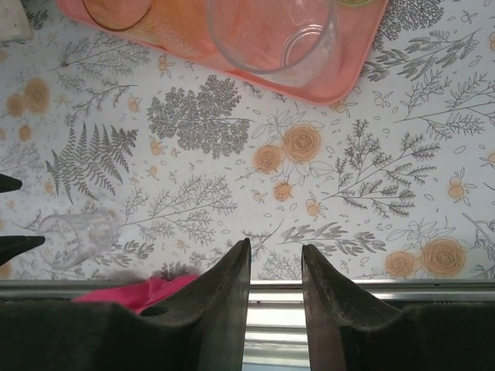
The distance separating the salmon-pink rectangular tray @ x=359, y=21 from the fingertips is 0.270m.
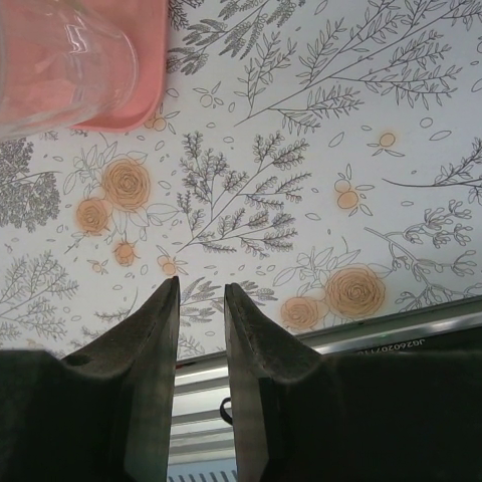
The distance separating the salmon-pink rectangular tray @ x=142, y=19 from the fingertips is 0.193m.
